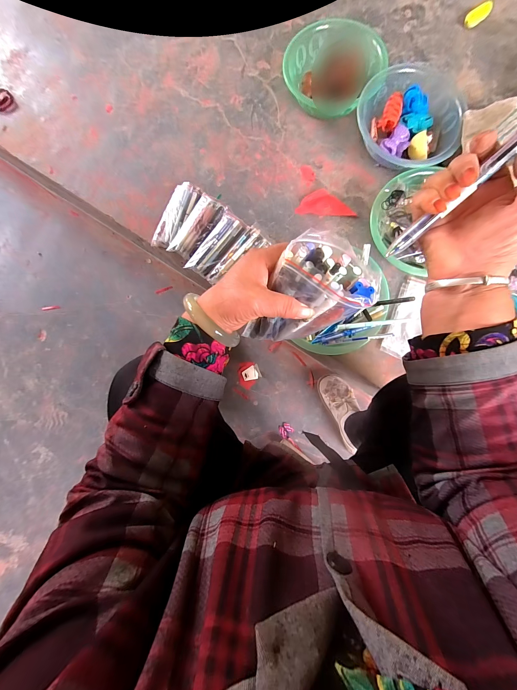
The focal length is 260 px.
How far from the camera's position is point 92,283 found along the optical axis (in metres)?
0.88

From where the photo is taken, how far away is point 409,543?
0.20 meters

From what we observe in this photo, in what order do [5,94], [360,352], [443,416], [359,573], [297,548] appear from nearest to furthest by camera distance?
[359,573]
[297,548]
[443,416]
[360,352]
[5,94]

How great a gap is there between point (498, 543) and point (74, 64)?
1.31 m

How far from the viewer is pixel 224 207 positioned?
60.7 cm

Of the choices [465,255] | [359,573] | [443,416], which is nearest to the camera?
[359,573]

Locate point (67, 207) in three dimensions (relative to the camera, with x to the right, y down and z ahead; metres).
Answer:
(-0.651, -0.469, 0.872)

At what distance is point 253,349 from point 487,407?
60.8 centimetres

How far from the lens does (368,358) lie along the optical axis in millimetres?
595

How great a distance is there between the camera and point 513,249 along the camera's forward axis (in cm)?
21.9

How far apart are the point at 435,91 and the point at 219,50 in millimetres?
578

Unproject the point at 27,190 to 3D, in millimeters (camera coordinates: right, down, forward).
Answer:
(-786, -525, 872)

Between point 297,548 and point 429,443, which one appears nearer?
point 297,548

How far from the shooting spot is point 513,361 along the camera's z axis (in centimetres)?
22.8

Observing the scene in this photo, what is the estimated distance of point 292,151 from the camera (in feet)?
2.15

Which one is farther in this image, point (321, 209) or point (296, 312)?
point (321, 209)

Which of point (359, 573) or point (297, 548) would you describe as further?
point (297, 548)

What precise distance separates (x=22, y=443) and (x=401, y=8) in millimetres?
1678

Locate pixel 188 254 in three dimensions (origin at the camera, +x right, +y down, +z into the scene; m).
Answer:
(-0.171, -0.221, 0.628)

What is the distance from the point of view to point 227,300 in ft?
0.78

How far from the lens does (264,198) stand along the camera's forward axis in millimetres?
648

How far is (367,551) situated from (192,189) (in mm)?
726

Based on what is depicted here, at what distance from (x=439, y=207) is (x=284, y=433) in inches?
26.11
